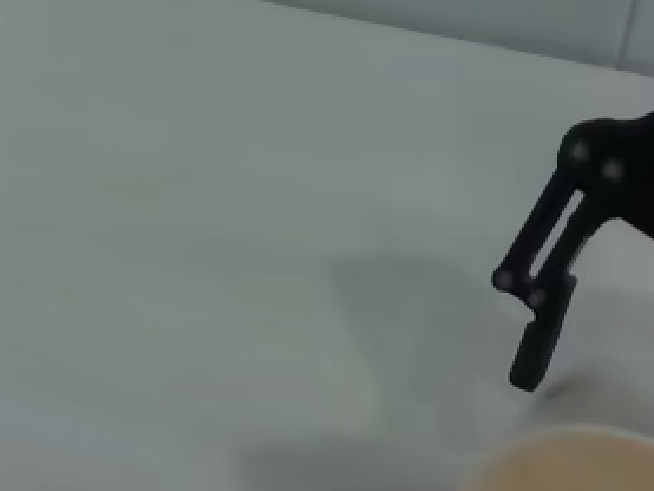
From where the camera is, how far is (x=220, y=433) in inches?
18.37

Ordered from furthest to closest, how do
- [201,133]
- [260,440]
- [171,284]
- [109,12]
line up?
[109,12] > [201,133] > [171,284] > [260,440]

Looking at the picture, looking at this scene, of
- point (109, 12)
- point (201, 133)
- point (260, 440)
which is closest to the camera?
point (260, 440)

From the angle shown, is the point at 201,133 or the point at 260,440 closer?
the point at 260,440

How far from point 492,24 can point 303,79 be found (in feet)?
0.48

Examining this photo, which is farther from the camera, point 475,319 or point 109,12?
point 109,12

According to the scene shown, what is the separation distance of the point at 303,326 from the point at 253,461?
0.318 feet

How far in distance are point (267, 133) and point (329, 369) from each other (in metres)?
0.23

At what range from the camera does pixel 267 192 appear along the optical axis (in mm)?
654

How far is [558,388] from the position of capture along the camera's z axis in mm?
537

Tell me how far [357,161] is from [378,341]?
0.602 ft

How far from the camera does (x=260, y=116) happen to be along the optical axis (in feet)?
2.44

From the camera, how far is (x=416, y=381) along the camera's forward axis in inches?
20.53

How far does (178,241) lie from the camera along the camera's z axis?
59.1 centimetres

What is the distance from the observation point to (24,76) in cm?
74.3

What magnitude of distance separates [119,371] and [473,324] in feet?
0.50

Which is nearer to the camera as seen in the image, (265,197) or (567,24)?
(265,197)

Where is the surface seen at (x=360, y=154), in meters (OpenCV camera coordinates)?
(0.016, -0.045, 0.717)

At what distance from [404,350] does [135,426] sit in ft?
0.40

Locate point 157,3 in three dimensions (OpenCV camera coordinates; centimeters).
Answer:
(-10.6, -15.2, 89.9)

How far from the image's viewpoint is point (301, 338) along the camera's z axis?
533 mm

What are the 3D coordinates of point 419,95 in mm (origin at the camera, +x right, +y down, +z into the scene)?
(51, -84, 816)

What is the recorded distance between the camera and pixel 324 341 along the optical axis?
53.6 cm
